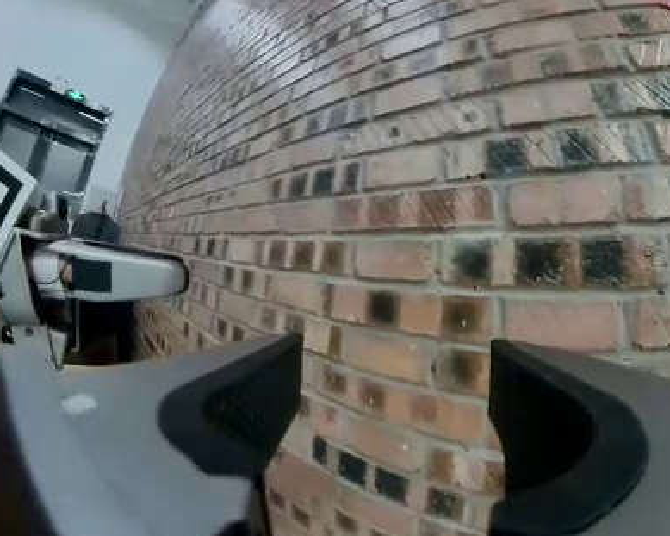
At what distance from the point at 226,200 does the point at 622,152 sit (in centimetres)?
76.2

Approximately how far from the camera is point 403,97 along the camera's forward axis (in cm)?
32.2

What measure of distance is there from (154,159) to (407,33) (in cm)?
193.9

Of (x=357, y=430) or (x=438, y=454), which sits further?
(x=357, y=430)

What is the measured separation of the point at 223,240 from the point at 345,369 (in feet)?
1.45

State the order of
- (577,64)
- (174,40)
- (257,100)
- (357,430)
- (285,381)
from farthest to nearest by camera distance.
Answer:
(174,40)
(257,100)
(357,430)
(577,64)
(285,381)

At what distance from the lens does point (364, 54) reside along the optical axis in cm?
38.5

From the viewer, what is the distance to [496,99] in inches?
9.09

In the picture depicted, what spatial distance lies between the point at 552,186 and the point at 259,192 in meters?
0.52

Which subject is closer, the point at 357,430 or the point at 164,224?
the point at 357,430

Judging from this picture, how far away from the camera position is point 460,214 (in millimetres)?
263

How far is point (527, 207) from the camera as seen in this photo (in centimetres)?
21.4

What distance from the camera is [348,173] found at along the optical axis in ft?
1.24

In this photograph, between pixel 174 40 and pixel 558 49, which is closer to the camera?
pixel 558 49

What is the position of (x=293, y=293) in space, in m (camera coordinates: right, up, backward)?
(-0.067, -0.042, -0.437)

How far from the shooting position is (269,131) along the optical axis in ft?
1.83

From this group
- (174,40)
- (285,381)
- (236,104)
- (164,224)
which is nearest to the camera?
(285,381)

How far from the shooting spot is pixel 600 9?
0.12 metres

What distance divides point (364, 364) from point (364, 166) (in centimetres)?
27.5

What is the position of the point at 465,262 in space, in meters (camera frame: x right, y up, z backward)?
(0.139, 0.002, -0.258)

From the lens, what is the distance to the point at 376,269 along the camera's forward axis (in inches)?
13.16

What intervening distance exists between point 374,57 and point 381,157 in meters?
0.22

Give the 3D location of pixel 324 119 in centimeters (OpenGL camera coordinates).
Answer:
(-2.8, 26.8, -43.2)
